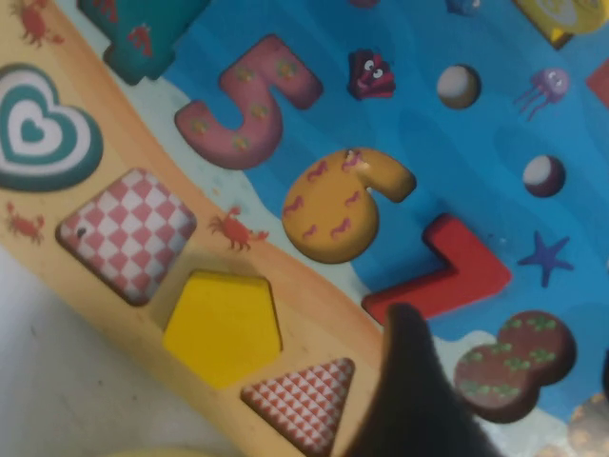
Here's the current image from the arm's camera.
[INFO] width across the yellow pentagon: 1.3 inches
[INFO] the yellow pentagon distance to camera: 6.8 inches
